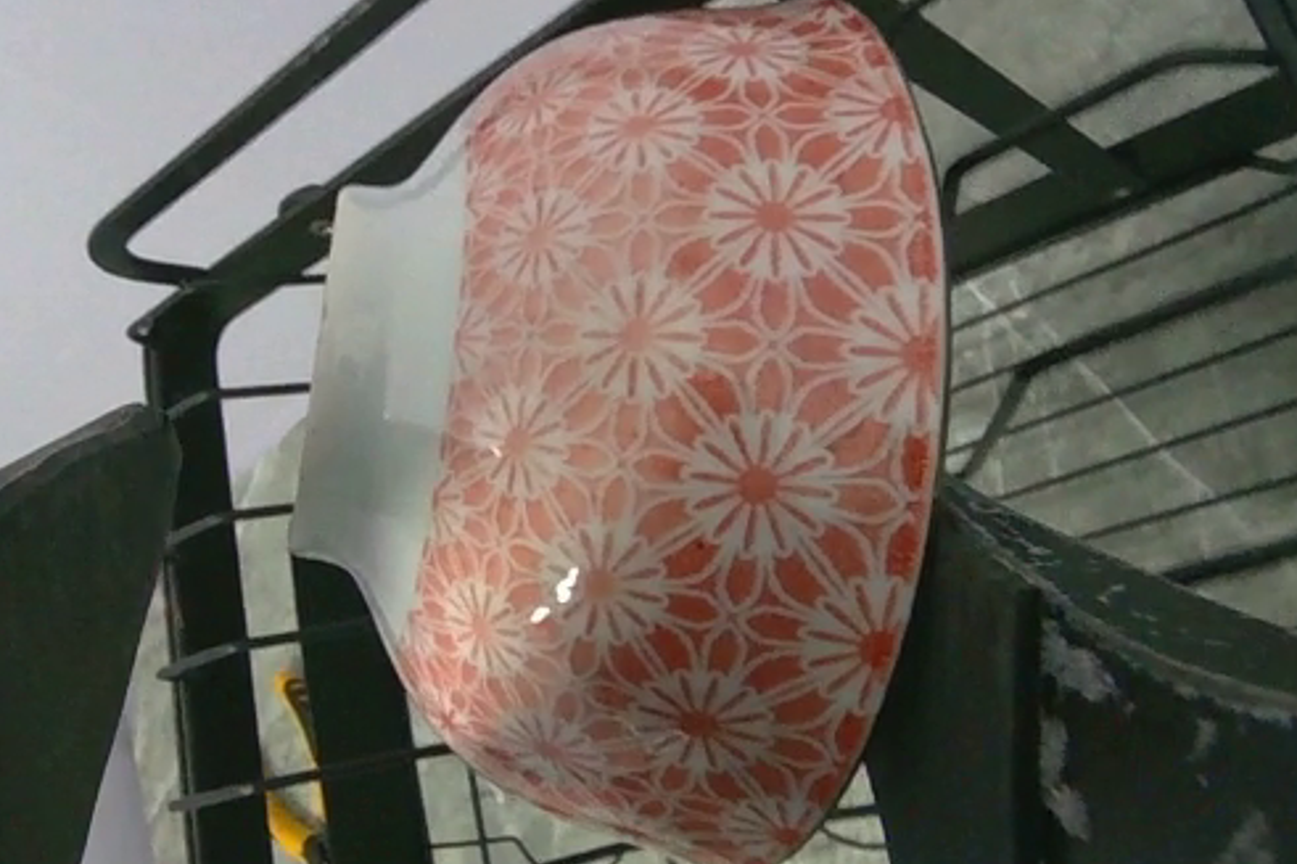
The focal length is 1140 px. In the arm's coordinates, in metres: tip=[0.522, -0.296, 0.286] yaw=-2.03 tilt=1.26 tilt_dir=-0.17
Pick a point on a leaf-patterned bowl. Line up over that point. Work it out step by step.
Leaf-patterned bowl: pixel (627, 416)
Spot straight below the gripper: (489, 431)
Error right in the picture ≈ 0.038 m
Error up in the picture ≈ -0.006 m
Picture right, in the arm's axes = (cos(yaw), sin(yaw)) = (cos(-2.03), sin(-2.03)) = (-0.443, -0.896)
Picture up, in the arm's axes = (-sin(yaw), cos(yaw)) = (0.896, -0.443)
Move = error right × picture right + error up × picture up = 0.038 × (-0.443, -0.896) + (-0.006) × (0.896, -0.443) = (-0.022, -0.031) m
Goal = tip + move = (0.522, -0.296) + (-0.022, -0.031) = (0.500, -0.327) m
Length of the move = √((-0.022)² + (-0.031)²) = 0.038 m
Lined up before moving (within 0.02 m)? 0.038 ≥ 0.02, so no
